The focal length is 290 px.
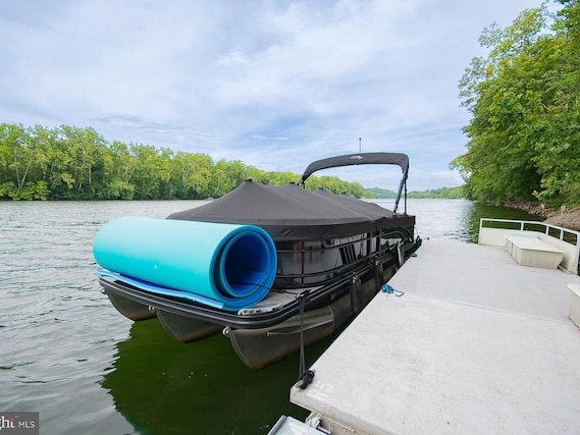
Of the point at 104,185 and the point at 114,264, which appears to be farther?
the point at 104,185

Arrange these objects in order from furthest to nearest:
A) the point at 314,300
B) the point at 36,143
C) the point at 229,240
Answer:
the point at 36,143 > the point at 314,300 > the point at 229,240

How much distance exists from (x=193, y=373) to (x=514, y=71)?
2686cm

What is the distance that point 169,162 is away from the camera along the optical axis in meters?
68.3

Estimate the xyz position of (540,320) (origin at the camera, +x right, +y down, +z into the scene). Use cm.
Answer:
(300, 123, 346)

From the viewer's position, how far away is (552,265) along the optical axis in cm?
599

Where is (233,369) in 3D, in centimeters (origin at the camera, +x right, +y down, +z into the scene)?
(-70, 190, 369)

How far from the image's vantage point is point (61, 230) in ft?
50.5

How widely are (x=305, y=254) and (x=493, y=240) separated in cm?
826

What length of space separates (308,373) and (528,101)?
22493 millimetres

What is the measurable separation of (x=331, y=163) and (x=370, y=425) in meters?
6.51

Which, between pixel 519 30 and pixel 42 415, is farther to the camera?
pixel 519 30

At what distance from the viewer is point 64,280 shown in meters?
7.41

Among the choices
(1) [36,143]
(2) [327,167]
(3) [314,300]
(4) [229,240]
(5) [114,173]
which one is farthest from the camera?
(5) [114,173]

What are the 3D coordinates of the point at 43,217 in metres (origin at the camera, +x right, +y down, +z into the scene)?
(-17.37, 0.00, 20.99)

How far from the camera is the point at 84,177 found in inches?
1999

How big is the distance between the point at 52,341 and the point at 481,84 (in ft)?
102

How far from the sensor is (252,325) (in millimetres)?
2840

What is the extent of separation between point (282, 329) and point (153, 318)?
2770 millimetres

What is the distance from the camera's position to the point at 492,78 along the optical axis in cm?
2390

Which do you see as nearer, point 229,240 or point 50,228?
point 229,240

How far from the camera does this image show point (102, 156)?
53499 millimetres

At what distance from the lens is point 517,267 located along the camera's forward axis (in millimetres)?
6125
